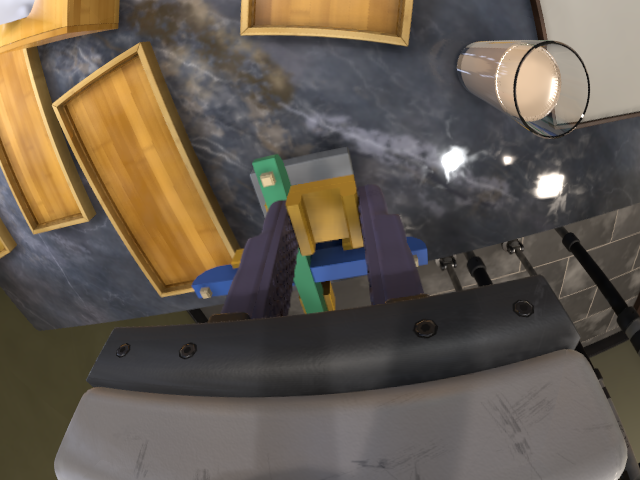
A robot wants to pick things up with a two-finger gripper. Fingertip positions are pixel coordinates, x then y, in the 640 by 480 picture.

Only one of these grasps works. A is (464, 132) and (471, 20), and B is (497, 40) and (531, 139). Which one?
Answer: B

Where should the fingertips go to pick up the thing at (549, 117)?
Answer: [[503, 122], [520, 30]]

